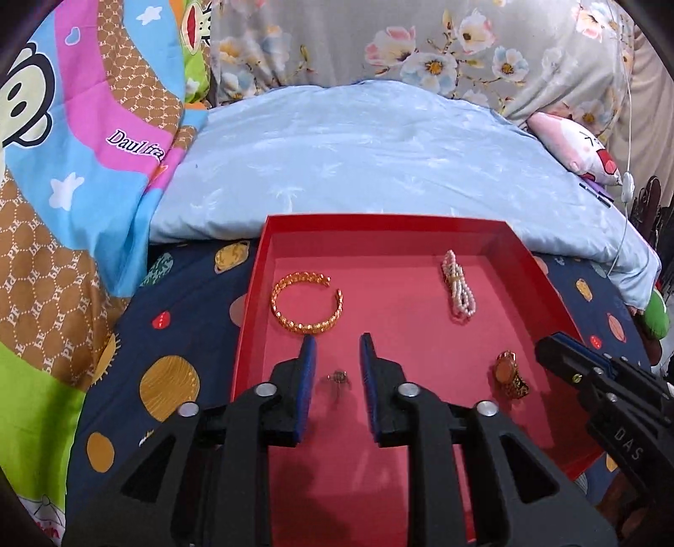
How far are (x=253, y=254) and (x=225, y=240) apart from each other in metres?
0.043

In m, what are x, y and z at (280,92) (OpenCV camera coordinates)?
(-0.182, -0.581, 0.670)

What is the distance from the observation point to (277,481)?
114mm

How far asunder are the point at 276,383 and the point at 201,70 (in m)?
0.852

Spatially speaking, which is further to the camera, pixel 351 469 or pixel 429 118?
pixel 429 118

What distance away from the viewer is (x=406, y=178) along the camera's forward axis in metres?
0.306

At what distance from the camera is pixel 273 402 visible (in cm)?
7.2

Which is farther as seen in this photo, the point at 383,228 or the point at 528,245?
the point at 528,245

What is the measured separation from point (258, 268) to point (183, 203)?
0.522 ft

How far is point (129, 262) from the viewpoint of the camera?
0.700 ft

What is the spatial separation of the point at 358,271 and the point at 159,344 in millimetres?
189

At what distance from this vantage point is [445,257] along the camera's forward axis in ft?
0.778

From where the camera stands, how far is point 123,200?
21.1cm

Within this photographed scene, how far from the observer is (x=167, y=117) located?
0.322m

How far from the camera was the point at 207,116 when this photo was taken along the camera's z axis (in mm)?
494

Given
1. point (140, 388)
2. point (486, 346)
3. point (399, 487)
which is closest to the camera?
point (399, 487)

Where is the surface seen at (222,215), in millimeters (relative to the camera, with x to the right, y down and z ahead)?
(-115, -59, 238)
